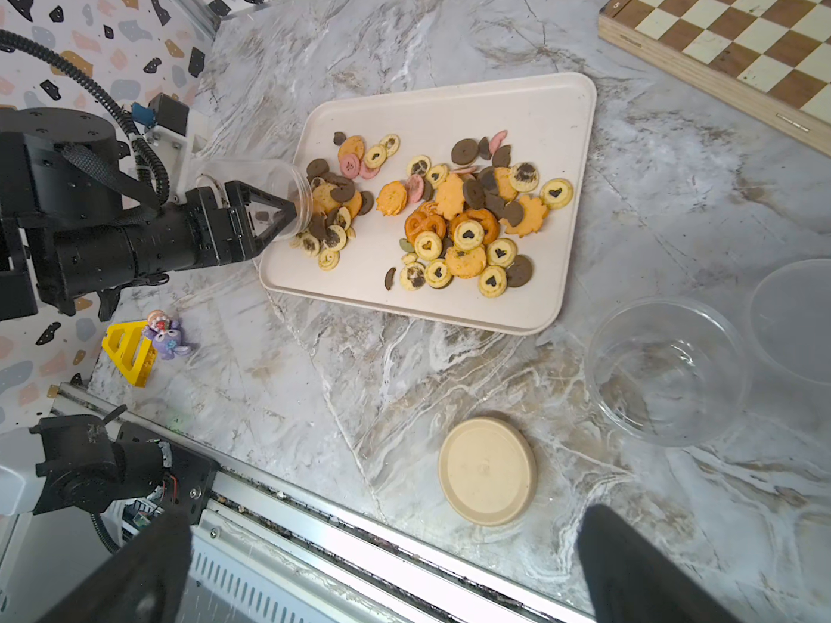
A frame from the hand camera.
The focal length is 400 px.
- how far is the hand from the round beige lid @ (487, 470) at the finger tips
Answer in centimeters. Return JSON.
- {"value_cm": 27.3}
